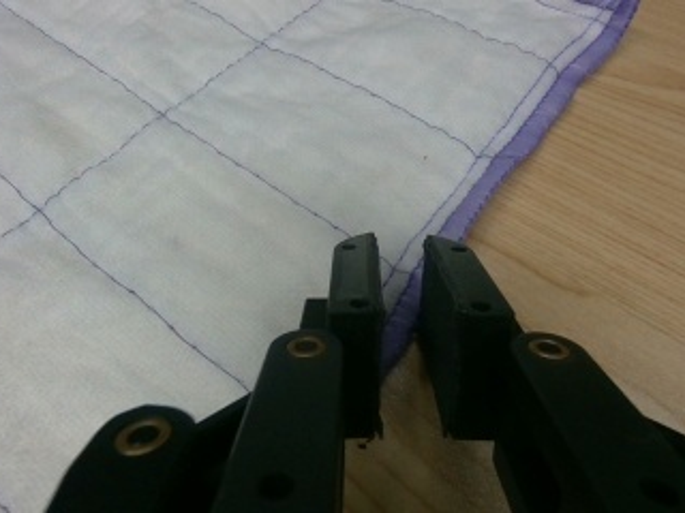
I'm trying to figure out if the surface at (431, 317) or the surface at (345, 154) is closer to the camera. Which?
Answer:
surface at (431, 317)
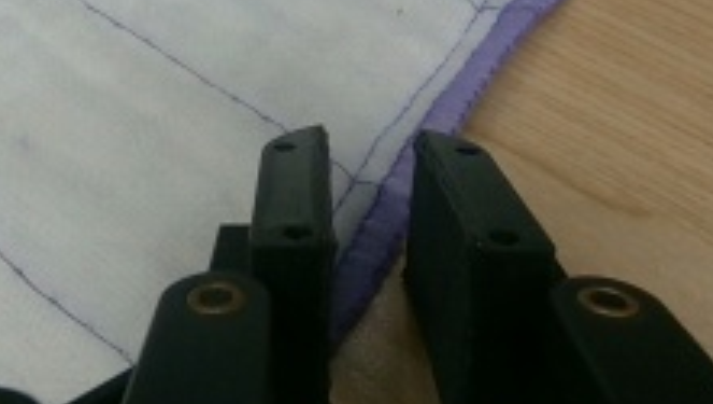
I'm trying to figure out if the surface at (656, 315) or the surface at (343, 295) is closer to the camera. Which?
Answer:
surface at (656, 315)
